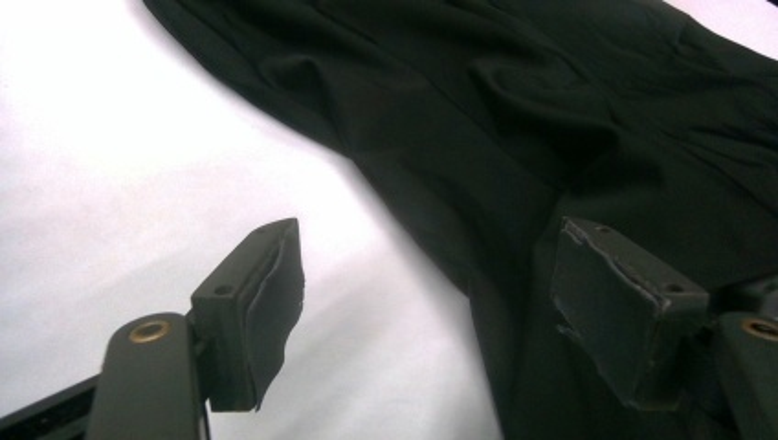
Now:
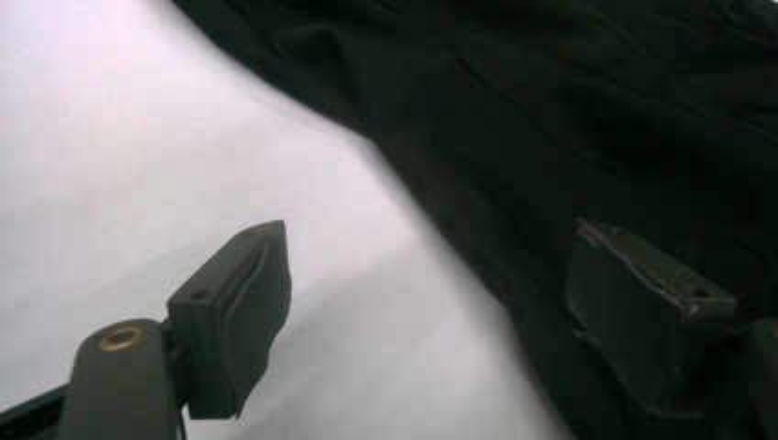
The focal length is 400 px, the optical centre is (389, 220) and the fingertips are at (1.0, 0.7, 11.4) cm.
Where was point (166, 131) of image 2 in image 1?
[161, 149]
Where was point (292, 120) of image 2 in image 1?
[278, 140]
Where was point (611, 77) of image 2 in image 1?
[569, 104]
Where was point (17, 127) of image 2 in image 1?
[23, 146]
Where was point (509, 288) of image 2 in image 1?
[475, 288]
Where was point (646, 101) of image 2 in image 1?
[598, 126]
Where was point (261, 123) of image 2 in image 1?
[249, 143]
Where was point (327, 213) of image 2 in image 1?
[308, 224]
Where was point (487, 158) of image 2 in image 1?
[454, 175]
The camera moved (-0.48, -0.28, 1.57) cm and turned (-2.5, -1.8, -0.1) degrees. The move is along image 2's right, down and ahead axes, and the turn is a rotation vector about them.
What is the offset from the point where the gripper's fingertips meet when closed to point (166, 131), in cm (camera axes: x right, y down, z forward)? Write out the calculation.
Match in image 1: (161, 149)
Lens distortion: small
Without the rotation = (161, 149) rotated by (2.5, 1.8, 0.1) degrees = (176, 132)
Shift in x = 176 - 166 = 10 px
Pixels from centre = 176 - 389 = -213 px
Depth = (focal length * move right - pixels from centre * move ahead) / shift = (400 * (-0.48) - (-213) * 1.57) / 10 = (-192 - (-334.41)) / 10 = 142.41 / 10 = 14.2 cm
Right of the camera = (x - centre x) * depth / focal length = (166 - 389) * 14.2 / 400 = -7.9 cm
Down from the camera = (y - centre y) * depth / focal length = (131 - 220) * 14.2 / 400 = -3.2 cm
From the fingertips = (right, down, depth) - fingertips = (-7.9, -3.2, 14.2) - (1.0, 0.7, 11.4) = (-8.9, -3.9, 2.8) cm
Between the fingers? no
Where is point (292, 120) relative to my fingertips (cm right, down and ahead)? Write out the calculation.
Match in image 1: (278, 140)
Lens distortion: small
Without the rotation = (278, 140) rotated by (2.5, 1.8, 0.1) degrees = (291, 122)
Shift in y = 122 - 120 = 2 px, too small to triangulate
Depth by eye: about 15.9 cm
Right of the camera = (x - centre x) * depth / focal length = (292 - 389) * 15.9 / 400 = -3.9 cm
Down from the camera = (y - centre y) * depth / focal length = (120 - 220) * 15.9 / 400 = -4.0 cm
From the fingertips = (right, down, depth) - fingertips = (-3.9, -4.0, 15.9) - (1.0, 0.7, 11.4) = (-4.9, -4.7, 4.5) cm
Between the fingers? no
